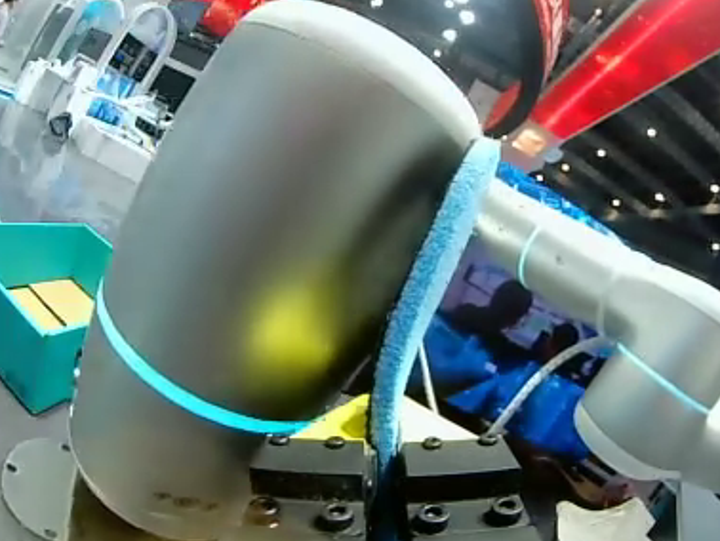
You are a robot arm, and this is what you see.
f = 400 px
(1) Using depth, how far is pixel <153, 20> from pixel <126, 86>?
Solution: roughly 109.6 centimeters
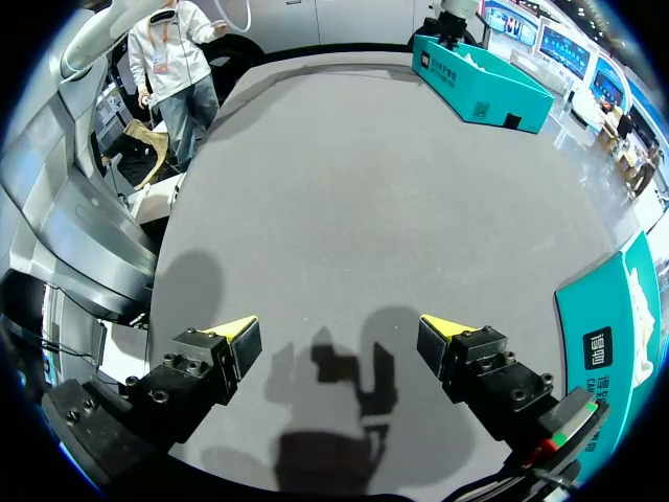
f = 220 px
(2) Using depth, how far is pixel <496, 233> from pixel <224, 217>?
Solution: roughly 40.5 centimeters
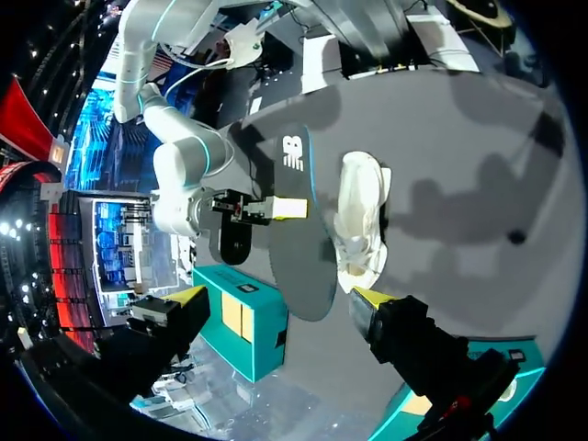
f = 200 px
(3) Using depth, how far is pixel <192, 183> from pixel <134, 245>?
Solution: roughly 603.0 centimeters
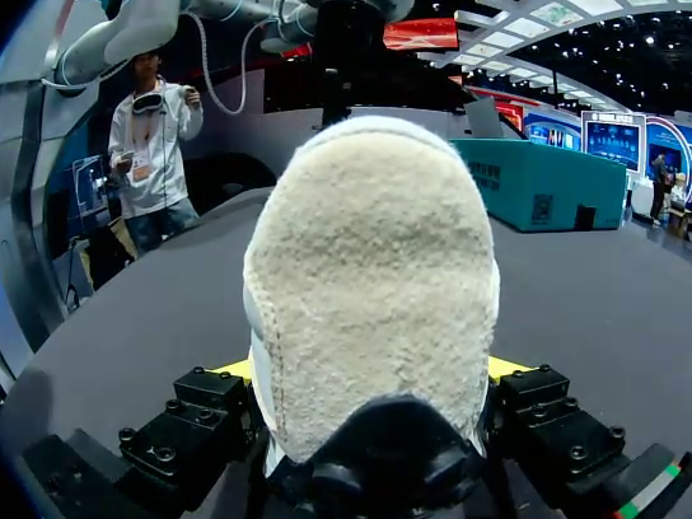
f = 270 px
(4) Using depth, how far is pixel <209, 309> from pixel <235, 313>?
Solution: roughly 3.1 centimeters
